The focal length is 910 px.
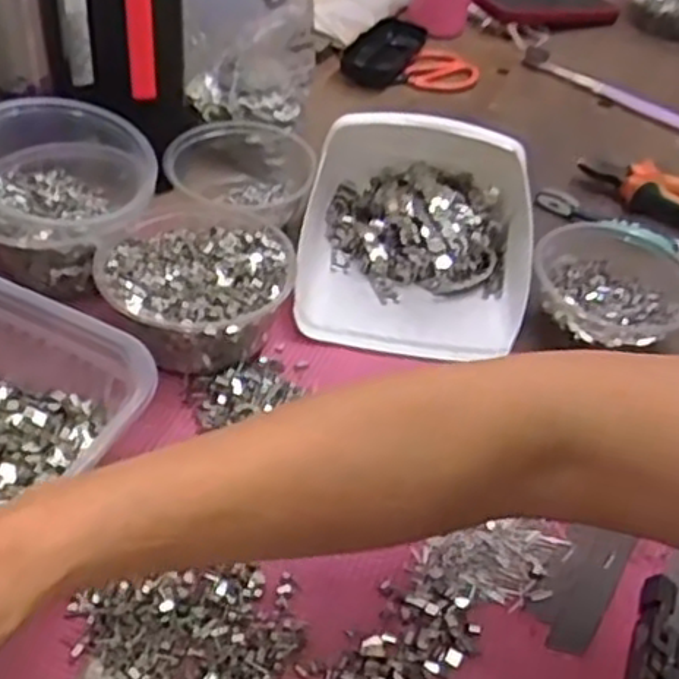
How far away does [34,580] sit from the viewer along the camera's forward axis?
0.998ft

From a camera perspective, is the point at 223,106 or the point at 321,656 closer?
the point at 321,656

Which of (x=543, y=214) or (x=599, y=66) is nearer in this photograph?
(x=543, y=214)

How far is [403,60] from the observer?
2.833ft

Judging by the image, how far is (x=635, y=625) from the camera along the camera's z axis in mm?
452

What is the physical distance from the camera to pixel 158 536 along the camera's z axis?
12.78 inches

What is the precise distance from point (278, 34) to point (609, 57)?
399 millimetres

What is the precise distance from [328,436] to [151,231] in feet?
0.85

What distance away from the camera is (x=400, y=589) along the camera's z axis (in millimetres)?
456

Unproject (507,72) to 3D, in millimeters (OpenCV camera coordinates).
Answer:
(164, -261, 883)

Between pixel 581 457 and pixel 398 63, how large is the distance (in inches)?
22.91

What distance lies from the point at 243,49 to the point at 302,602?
1.517 feet

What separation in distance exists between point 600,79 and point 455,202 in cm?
32.4

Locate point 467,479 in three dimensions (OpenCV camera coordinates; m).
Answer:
(0.051, 0.056, 0.366)

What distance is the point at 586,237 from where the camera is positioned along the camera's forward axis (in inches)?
24.66

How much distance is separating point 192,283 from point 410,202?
0.19 metres

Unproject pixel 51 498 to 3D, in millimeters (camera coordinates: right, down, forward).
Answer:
(-101, 55, 319)

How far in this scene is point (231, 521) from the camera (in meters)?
0.34

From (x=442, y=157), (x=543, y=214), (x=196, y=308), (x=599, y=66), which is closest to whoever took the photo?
(x=196, y=308)

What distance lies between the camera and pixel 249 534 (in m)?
0.34

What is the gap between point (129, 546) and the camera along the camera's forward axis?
32.1cm

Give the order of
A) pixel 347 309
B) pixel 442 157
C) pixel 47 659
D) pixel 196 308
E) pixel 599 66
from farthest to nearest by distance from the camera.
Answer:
pixel 599 66, pixel 442 157, pixel 347 309, pixel 196 308, pixel 47 659

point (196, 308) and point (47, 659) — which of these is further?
point (196, 308)
